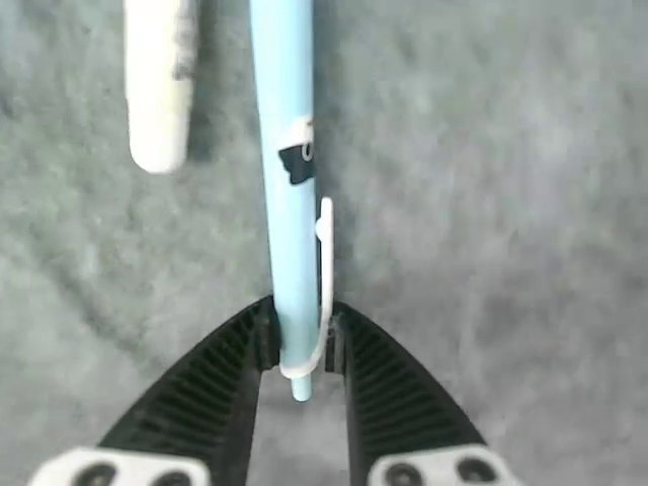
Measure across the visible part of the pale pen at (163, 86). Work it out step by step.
Actual span ~ 1.4 cm
Edge pixels: (125, 86), (192, 86)
Apparent span = 192 - 125 = 67 px
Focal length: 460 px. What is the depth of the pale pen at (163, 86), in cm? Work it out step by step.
Depth = focal length * actual span / apparent span = 460 * 1.4 / 67 = 9.6 cm
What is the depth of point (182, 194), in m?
0.111
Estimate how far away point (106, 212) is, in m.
0.114
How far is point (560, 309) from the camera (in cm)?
11.8
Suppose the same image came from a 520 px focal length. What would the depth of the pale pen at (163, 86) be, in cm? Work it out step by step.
Depth = focal length * actual span / apparent span = 520 * 1.4 / 67 = 10.9 cm
